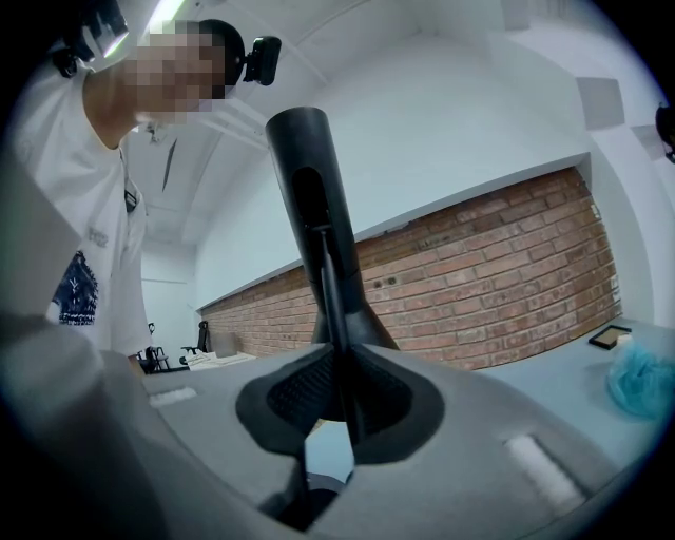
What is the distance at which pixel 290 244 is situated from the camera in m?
0.951

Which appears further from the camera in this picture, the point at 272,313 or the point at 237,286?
the point at 237,286

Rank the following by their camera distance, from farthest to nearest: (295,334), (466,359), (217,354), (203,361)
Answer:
(217,354) > (203,361) > (295,334) > (466,359)

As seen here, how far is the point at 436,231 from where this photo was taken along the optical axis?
610mm

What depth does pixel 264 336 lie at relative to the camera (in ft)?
4.155

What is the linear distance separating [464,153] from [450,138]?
9.4 centimetres

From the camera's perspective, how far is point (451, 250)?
0.569m

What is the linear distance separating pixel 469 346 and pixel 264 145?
85.58 inches

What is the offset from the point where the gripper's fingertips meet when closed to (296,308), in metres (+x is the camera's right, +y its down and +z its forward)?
(-0.292, 0.236, 0.941)

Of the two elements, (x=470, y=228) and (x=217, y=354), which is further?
(x=217, y=354)

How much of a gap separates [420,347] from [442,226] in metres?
0.524

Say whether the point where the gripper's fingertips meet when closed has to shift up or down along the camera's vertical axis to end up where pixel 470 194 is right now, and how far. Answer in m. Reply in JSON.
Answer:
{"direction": "up", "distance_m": 0.324}

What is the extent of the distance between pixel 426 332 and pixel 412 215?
489 mm

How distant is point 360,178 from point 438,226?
0.414 m

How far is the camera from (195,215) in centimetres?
241.1

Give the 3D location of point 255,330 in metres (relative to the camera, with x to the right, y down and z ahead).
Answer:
(-0.813, 0.618, 1.361)

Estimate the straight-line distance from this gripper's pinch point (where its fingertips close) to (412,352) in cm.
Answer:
68.1

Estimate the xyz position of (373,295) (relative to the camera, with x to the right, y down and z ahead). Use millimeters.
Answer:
(159, 142, 745)

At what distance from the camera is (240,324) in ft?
5.147

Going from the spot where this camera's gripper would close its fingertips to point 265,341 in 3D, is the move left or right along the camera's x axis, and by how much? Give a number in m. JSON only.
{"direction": "left", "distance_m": 0.658}

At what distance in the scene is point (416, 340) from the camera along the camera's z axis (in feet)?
2.008

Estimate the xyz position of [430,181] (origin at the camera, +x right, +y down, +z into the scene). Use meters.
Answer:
(0.342, -0.320, 0.517)

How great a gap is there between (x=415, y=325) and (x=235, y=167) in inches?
100.94

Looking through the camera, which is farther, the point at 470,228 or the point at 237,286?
the point at 237,286

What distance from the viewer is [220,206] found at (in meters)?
2.151

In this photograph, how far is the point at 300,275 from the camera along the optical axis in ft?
3.459

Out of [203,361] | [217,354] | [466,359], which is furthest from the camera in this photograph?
[217,354]
